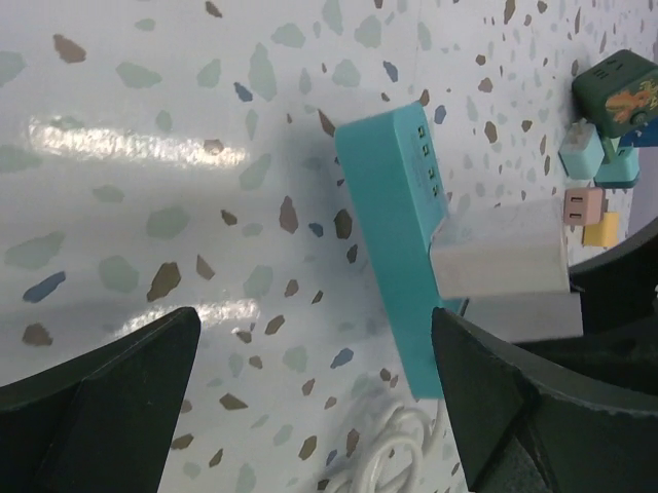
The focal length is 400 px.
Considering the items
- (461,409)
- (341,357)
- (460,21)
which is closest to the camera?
(461,409)

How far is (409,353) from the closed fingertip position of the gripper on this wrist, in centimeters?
8.5

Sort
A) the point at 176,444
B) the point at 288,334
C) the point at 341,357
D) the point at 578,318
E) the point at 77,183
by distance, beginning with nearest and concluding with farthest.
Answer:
the point at 77,183 → the point at 578,318 → the point at 176,444 → the point at 288,334 → the point at 341,357

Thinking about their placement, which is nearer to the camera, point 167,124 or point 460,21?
point 167,124

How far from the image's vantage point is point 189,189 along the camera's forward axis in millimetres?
189

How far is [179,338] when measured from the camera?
128mm

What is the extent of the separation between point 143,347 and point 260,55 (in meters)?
0.159

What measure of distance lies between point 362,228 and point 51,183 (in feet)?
0.433

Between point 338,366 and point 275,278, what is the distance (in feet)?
0.264

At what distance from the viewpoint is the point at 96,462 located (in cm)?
8.3

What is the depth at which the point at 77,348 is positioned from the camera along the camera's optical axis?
168mm

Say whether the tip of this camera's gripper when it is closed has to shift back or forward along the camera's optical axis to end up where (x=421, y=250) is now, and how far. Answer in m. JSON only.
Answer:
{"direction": "forward", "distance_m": 0.038}

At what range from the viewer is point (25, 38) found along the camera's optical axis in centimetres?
14.5

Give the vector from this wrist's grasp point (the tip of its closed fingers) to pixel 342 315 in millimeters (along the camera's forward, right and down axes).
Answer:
(113, 13, 18)

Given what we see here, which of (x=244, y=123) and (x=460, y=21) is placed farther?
(x=460, y=21)

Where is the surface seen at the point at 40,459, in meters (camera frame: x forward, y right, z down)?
(0.068, -0.050, 0.036)

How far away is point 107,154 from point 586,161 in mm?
437

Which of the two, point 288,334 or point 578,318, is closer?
point 578,318

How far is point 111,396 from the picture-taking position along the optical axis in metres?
0.089

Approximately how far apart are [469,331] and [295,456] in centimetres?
18.4

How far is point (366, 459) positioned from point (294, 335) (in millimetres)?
92

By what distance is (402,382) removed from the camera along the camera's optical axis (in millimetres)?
309

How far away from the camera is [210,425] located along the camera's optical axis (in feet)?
0.694

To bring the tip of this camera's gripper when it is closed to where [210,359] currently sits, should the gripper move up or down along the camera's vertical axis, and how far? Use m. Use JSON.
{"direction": "down", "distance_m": 0.033}

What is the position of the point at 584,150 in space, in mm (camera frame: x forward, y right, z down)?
(405, 254, -102)

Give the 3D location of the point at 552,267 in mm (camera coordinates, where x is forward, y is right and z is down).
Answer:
(163, 89, 7)

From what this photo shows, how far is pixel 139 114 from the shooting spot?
0.563 ft
